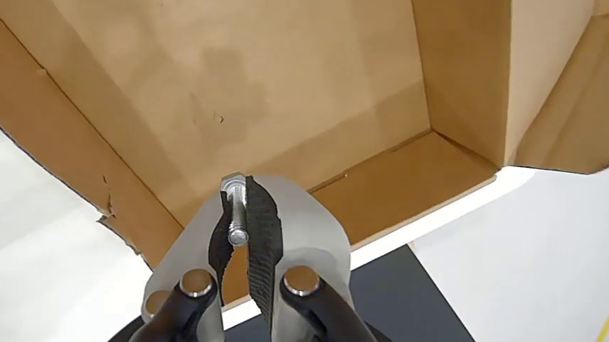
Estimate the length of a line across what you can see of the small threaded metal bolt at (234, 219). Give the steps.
Physical span ~ 2.7 cm
Endpoints: (232, 174), (236, 246)
Span in pixels = sqrt((236 - 232)**2 + (246 - 174)**2) = 72 px
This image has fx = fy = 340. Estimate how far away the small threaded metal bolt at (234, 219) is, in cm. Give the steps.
Distance from the camera = focal length * physical span / span in pixels = 340 * 2.7 / 72 = 12.8 cm
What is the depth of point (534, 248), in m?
1.66
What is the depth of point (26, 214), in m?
0.24
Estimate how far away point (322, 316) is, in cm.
7.9
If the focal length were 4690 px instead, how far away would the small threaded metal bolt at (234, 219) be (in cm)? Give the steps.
Distance from the camera = focal length * physical span / span in pixels = 4690 * 2.7 / 72 = 175.9 cm
